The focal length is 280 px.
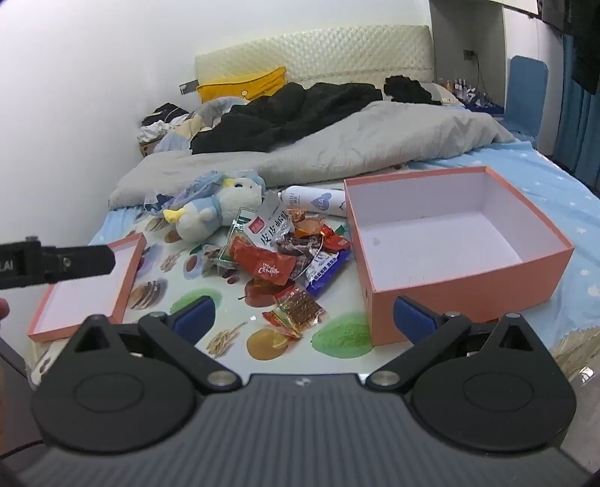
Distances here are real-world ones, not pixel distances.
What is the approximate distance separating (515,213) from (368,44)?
5.965 ft

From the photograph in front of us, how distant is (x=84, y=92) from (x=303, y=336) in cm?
179.6

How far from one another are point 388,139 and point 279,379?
0.825m

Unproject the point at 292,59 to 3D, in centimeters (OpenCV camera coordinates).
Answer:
(-8.5, -126.2, 174.6)

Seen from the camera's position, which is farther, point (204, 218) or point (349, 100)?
point (349, 100)

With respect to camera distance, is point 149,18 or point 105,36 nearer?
point 105,36

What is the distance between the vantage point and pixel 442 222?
56.8cm

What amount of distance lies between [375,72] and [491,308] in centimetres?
196.2

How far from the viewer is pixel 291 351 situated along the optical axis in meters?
0.379

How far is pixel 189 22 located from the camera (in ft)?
5.185

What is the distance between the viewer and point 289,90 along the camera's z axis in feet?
3.332

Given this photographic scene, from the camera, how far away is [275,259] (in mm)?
510

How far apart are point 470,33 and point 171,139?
7.670ft

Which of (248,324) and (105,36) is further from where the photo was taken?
(105,36)

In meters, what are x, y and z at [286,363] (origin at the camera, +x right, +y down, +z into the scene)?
(-0.025, 0.184, 0.361)

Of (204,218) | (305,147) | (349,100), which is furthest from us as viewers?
(349,100)

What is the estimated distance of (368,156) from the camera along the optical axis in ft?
2.474

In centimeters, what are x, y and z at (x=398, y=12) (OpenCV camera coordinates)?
(72.0, -167.5, 154.0)

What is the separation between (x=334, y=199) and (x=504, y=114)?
1.829 meters

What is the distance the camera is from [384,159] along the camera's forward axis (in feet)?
2.476

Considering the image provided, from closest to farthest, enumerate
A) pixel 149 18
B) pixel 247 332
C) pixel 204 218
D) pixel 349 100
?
pixel 247 332 → pixel 204 218 → pixel 349 100 → pixel 149 18

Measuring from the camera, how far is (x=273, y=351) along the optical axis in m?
0.381

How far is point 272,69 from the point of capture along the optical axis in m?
1.774
